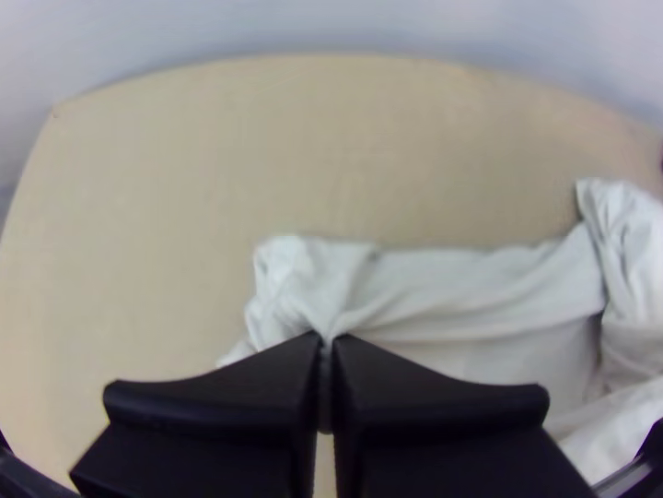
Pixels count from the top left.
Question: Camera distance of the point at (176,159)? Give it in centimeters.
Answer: 26.0 centimeters.

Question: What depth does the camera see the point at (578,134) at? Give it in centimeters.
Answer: 28.8 centimeters.

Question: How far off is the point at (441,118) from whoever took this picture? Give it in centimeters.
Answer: 28.0 centimeters.

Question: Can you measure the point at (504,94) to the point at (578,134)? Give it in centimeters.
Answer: 11.3 centimeters.

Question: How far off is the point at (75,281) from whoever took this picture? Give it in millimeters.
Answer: 218 millimeters.

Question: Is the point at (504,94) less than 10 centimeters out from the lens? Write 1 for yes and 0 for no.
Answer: 0

